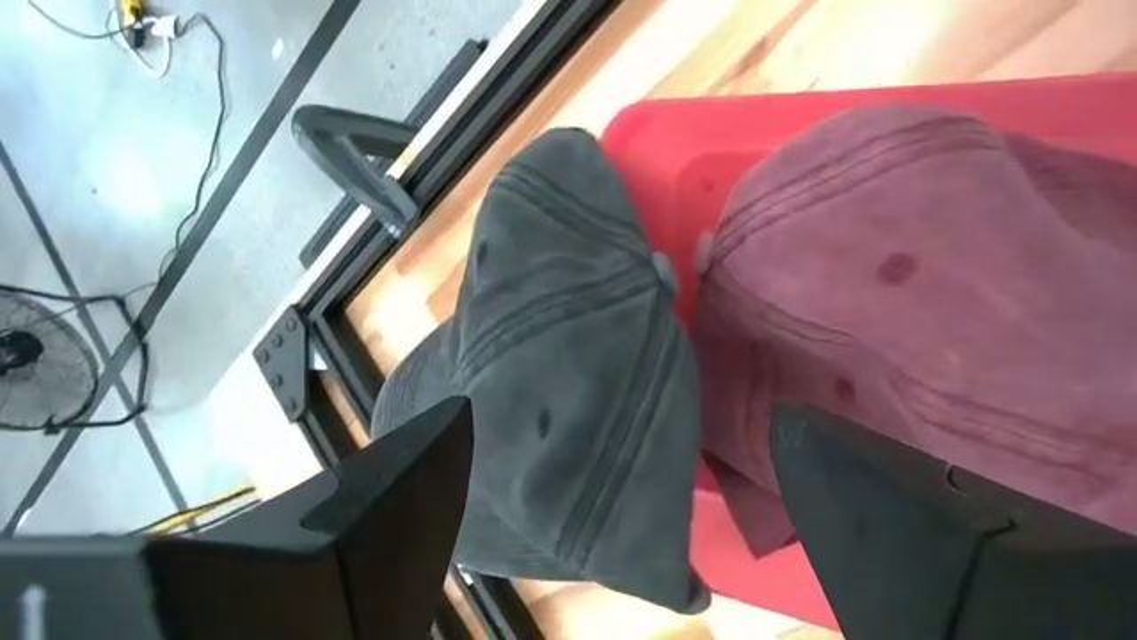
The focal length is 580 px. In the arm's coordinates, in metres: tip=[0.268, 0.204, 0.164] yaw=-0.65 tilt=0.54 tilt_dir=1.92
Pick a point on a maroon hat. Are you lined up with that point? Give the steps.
Maroon hat: at (917, 299)
Where the gripper would land: (744, 358)
Gap right in the picture: about 0.053 m
Gap up in the picture: about 0.023 m
Picture right, in the arm's axes = (cos(yaw), sin(yaw)) = (cos(-0.65), sin(-0.65)) = (0.796, -0.605)
Picture up, in the arm's axes = (-sin(yaw), cos(yaw)) = (0.605, 0.796)
Move = gap right * picture right + gap up * picture up = 0.053 * (0.796, -0.605) + 0.023 * (0.605, 0.796) = (0.056, -0.014) m
Target = tip + move = (0.268, 0.204) + (0.056, -0.014) = (0.324, 0.190) m
Distance to move = sqrt(0.056^2 + (-0.014)^2) = 0.058 m
Lined up (within 0.02 m)? 0.058 >= 0.02, so no
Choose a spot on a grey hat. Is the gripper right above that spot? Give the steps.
Grey hat: at (562, 347)
Where the gripper would land: (744, 358)
Gap right in the picture: about -0.050 m
Gap up in the picture: about 0.007 m
Picture right, in the arm's axes = (cos(yaw), sin(yaw)) = (cos(-0.65), sin(-0.65)) = (0.796, -0.605)
Picture up, in the arm's axes = (-sin(yaw), cos(yaw)) = (0.605, 0.796)
Move = gap right * picture right + gap up * picture up = -0.050 * (0.796, -0.605) + 0.007 * (0.605, 0.796) = (-0.036, 0.036) m
Target = tip + move = (0.268, 0.204) + (-0.036, 0.036) = (0.232, 0.240) m
Distance to move = sqrt((-0.036)^2 + 0.036^2) = 0.051 m
Lined up (within 0.02 m)? 0.051 >= 0.02, so no
